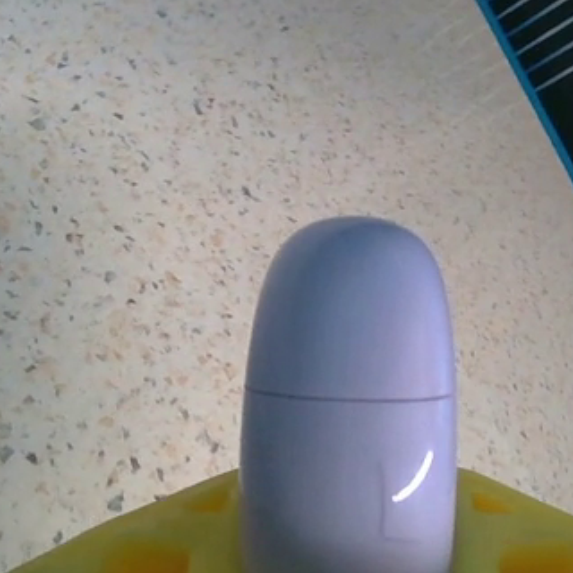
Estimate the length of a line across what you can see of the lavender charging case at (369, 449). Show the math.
Real size ≈ 1.9 cm
Endpoints: (240, 449), (455, 449)
Size in pixels = 455 − 240 = 215 px
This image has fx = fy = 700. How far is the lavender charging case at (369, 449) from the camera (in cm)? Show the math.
Depth = focal length × real size ÷ size in pixels = 700 × 1.9 ÷ 215 = 6.2 cm
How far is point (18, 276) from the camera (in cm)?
15.4
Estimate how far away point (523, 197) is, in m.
0.445
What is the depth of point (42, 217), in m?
0.166
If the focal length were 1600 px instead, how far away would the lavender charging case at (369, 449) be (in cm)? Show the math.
Depth = focal length × real size ÷ size in pixels = 1600 × 1.9 ÷ 215 = 14.1 cm
